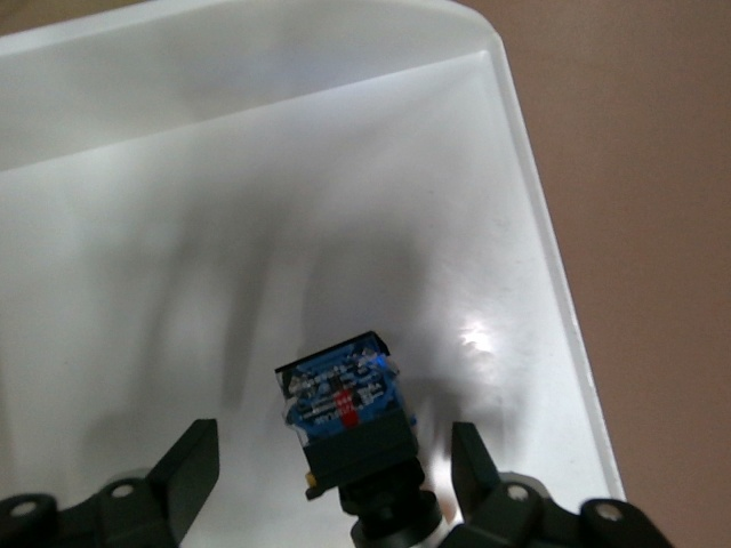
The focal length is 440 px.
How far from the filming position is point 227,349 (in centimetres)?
16.4

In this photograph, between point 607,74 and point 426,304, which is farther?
point 607,74

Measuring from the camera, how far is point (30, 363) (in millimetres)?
167

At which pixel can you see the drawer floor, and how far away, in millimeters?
(170, 230), 169 millimeters

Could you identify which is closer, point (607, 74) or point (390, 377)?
point (390, 377)

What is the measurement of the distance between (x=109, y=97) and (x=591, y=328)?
35.6cm

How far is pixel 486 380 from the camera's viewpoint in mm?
158

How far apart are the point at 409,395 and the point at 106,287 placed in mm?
122

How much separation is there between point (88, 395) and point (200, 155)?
0.100 metres

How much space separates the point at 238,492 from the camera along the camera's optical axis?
0.525ft

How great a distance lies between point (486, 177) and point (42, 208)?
0.564 ft

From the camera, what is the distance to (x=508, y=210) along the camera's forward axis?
16.2 cm

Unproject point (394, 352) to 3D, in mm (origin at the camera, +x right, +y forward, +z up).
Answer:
(10, 161, -28)

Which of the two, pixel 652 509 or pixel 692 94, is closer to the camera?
pixel 652 509

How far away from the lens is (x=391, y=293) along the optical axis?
6.40 inches

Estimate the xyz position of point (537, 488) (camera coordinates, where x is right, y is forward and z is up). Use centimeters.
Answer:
(4.3, 11.0, -5.3)

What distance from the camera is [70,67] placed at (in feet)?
0.410

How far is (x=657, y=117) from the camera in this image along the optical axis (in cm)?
36.7
